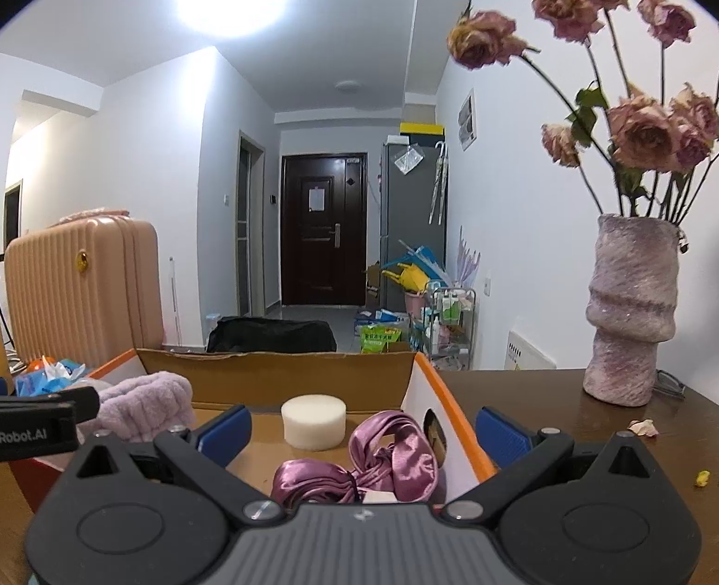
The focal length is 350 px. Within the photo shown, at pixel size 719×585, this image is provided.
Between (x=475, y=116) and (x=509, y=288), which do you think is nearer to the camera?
(x=509, y=288)

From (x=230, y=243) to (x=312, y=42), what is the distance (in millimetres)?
2045

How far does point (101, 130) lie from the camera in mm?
2367

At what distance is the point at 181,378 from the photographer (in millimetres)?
232

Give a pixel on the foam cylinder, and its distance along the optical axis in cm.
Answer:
(312, 421), 28.1 cm

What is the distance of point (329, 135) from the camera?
4.313m

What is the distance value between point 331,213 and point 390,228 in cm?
186.0

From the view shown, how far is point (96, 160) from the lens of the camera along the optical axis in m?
2.405

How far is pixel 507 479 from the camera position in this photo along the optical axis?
62mm

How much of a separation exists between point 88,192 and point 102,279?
3221 mm

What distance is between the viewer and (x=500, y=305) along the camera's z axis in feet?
4.870

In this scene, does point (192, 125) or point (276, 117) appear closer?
point (192, 125)

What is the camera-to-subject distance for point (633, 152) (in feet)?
0.679

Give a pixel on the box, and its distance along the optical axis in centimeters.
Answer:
(457, 410), 21.9 centimeters

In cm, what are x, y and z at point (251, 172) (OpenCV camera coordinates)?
(-125.3, -142.5, 376.3)

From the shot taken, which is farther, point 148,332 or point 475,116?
point 475,116

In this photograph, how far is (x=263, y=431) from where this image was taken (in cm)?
30.9

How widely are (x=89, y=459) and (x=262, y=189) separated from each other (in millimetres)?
4184

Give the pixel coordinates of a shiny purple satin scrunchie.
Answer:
(364, 460)

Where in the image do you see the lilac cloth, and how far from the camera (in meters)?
[142, 405], 0.191 meters

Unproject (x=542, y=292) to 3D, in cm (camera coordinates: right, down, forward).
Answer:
(61.5, -1.1, 105.8)
